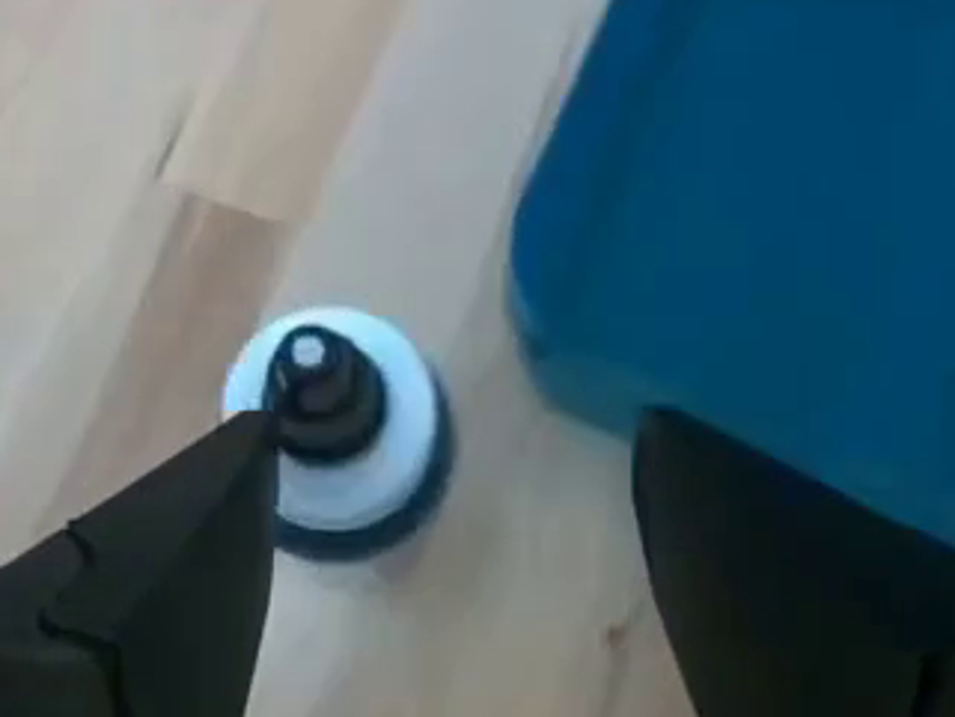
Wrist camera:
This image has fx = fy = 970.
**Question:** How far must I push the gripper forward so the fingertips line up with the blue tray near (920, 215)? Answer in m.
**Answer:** 0.126 m.

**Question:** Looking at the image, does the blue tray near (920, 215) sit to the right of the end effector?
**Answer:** Yes.

